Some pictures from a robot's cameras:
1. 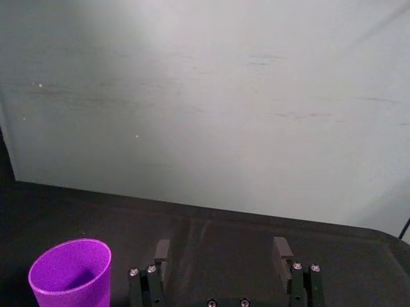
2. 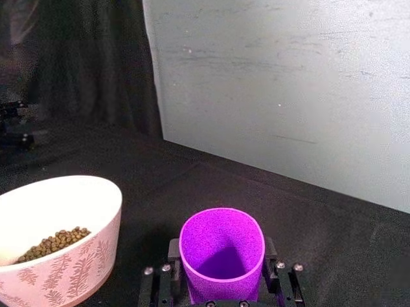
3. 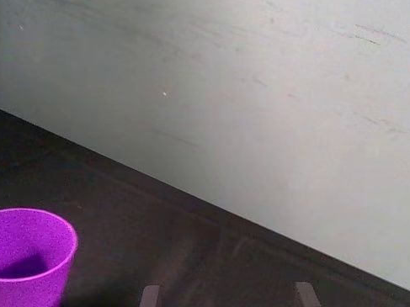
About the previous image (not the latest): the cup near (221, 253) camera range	0.169 metres
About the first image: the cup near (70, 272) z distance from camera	0.238 metres
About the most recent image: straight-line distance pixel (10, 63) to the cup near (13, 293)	0.848 metres
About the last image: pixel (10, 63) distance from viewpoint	0.853 metres
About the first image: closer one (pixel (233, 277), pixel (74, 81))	pixel (233, 277)
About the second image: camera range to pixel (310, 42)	0.586 metres
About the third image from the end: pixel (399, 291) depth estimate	0.308 metres
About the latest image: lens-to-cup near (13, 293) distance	0.167 metres
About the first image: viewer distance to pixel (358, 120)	0.636 metres
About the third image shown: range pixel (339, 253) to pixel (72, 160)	0.588 metres
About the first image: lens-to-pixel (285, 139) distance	0.687 metres
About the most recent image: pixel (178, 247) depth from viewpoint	0.348 metres
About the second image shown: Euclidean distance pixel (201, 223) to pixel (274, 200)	0.216 metres
